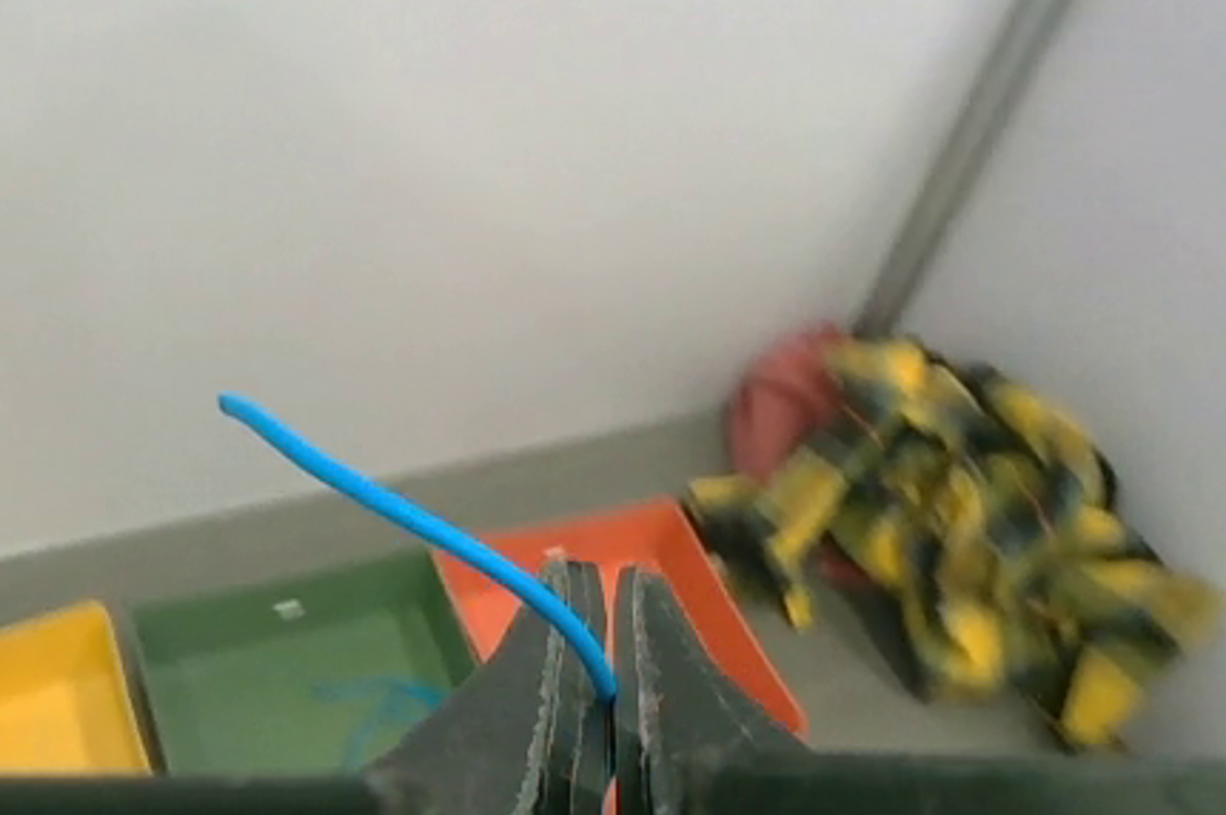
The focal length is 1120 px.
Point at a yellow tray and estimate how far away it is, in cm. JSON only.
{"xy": [29, 696], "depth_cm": 64.7}
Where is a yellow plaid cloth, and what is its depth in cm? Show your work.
Position in the image: (965, 497)
Edges: (830, 427), (1134, 707)
Size in the image = sqrt((1134 - 830)^2 + (707 - 427)^2) = 413 px
Real size ≈ 28.3 cm
Depth = focal length * real size / size in the image = 1120 * 28.3 / 413 = 76.7 cm
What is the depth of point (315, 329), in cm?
70.1
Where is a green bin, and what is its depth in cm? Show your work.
Position in the image: (306, 673)
Edges: (149, 707), (467, 642)
Size in the image = sqrt((467 - 149)^2 + (707 - 642)^2) = 325 px
Real size ≈ 19.3 cm
Depth = focal length * real size / size in the image = 1120 * 19.3 / 325 = 66.5 cm
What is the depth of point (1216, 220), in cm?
71.3
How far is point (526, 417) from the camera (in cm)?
86.8
